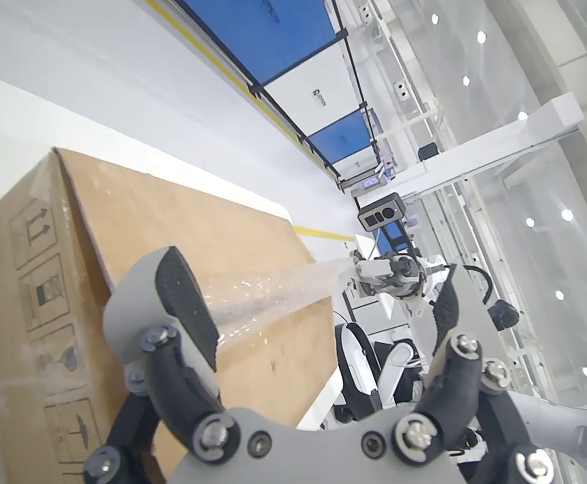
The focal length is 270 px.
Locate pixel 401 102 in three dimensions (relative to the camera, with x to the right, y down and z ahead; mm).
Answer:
(2354, -3055, 5817)

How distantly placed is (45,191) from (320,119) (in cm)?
392.2

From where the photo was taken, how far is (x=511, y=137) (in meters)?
4.235

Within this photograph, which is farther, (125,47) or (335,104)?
(335,104)

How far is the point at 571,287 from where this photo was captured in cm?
446.6

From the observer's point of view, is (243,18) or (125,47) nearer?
(125,47)

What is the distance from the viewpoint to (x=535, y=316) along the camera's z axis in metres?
5.005

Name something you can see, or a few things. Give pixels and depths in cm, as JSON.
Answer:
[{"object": "box", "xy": [185, 222], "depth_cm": 22.6}]

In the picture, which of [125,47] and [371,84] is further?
[371,84]

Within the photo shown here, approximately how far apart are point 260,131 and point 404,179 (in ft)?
11.579

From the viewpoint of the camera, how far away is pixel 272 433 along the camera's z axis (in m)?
0.061

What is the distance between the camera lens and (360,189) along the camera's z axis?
229.78 inches

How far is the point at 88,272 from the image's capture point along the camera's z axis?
14.6cm

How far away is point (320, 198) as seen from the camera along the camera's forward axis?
3.936 meters

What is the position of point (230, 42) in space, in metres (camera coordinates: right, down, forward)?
(-0.535, -1.686, 2.333)

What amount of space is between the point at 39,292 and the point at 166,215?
8.8 centimetres

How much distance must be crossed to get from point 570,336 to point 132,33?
25.321 ft

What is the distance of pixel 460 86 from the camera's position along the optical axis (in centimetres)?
546.7
